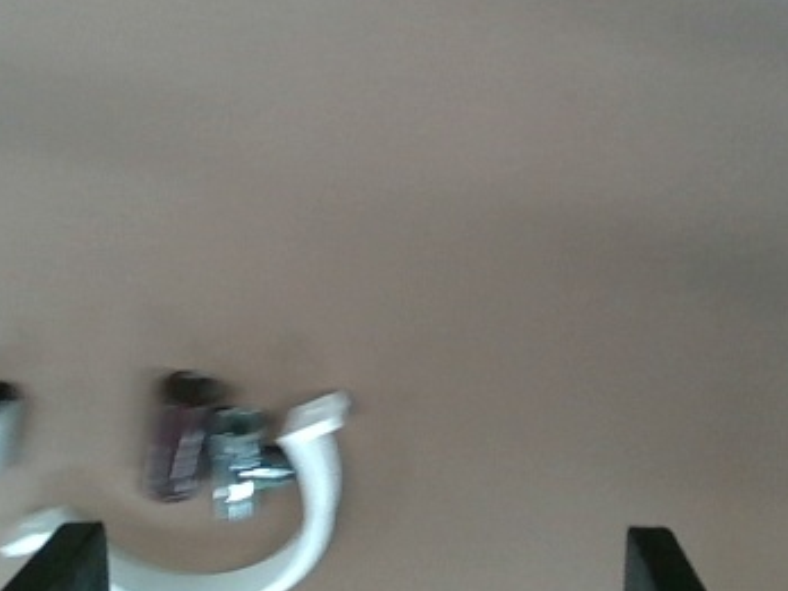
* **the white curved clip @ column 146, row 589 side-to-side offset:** left 14 centimeters
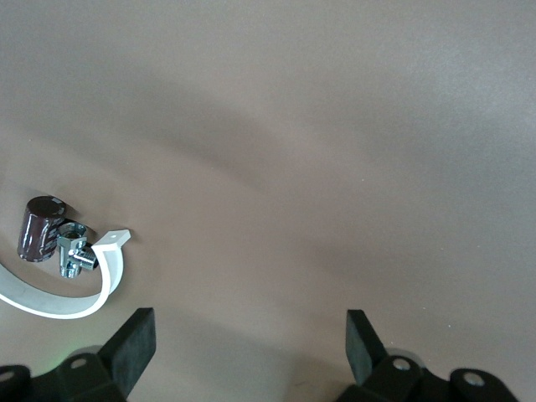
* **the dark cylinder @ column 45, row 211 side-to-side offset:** left 19 centimeters
